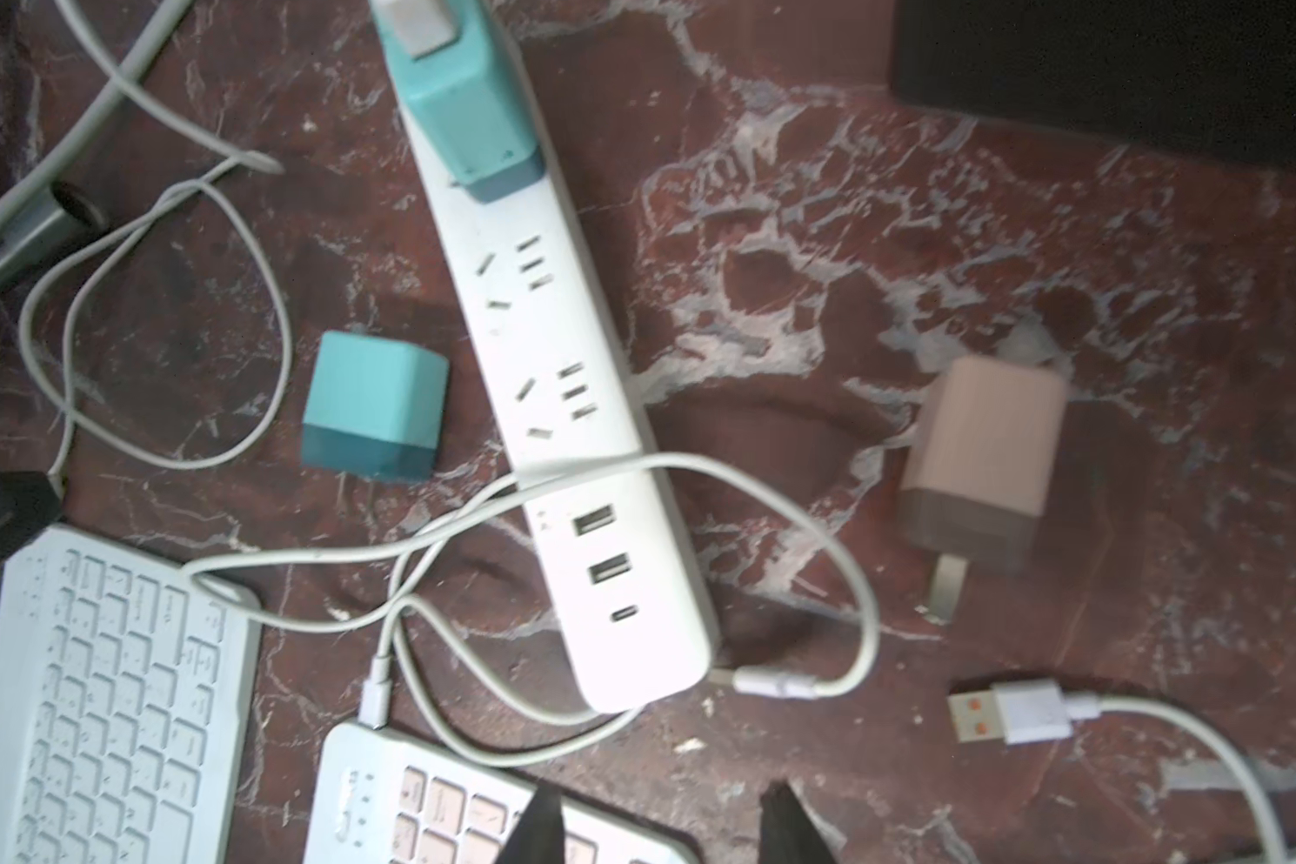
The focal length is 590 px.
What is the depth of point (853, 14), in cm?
18.6
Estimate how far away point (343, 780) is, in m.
0.223
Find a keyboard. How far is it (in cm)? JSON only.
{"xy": [124, 662], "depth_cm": 25.5}
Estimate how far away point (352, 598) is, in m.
0.231
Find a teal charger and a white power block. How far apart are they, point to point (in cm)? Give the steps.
Teal charger: pixel (379, 383), depth ≈ 19.9 cm
White power block: pixel (611, 539), depth ≈ 17.2 cm
Offset across the image ≈ 9.3 cm
Depth offset = 19.9 - 17.2 = 2.7 cm
Straight-line distance = sqrt(offset across the image^2 + depth offset^2) = sqrt(9.3^2 + 2.7^2) = 9.7 cm
